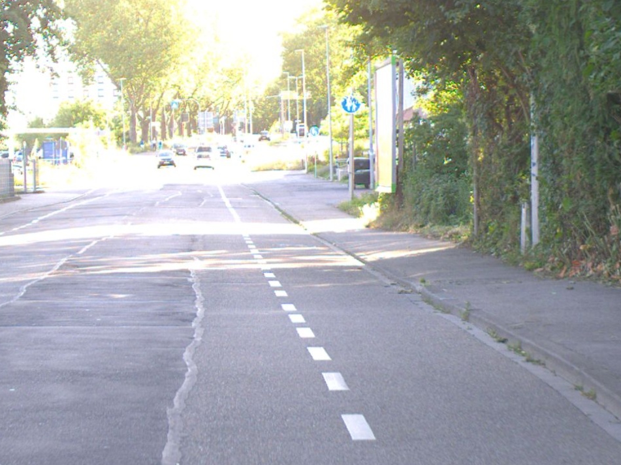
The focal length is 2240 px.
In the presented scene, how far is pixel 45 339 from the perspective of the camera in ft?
55.6

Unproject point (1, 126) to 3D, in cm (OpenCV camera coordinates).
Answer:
(-1040, -357, 7500)

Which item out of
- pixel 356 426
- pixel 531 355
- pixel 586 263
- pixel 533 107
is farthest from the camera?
pixel 533 107

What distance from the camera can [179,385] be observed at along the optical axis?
13803 millimetres

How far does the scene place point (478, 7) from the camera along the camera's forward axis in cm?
2721

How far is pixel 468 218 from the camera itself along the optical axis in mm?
42313

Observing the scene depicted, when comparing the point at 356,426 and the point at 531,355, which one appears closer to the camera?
the point at 356,426

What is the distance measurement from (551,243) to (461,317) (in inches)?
371

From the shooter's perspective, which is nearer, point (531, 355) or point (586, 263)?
point (531, 355)

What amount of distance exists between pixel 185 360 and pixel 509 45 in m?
13.3

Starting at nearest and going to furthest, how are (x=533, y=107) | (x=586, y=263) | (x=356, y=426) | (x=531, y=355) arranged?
(x=356, y=426) → (x=531, y=355) → (x=586, y=263) → (x=533, y=107)

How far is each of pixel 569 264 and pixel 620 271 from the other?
307 centimetres

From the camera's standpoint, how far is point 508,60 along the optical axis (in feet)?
96.9

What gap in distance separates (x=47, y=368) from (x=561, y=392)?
3.43 metres

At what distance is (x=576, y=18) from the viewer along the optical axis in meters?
23.8

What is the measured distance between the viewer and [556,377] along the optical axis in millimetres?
14374

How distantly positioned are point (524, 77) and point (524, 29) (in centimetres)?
612

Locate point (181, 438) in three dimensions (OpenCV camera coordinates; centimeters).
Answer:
(-66, 105, 1151)

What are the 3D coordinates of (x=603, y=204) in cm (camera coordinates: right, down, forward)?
(314, -30, 2406)

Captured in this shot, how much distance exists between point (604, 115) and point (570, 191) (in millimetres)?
2817

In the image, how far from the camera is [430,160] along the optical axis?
4596 cm

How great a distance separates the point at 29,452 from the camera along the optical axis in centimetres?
1082
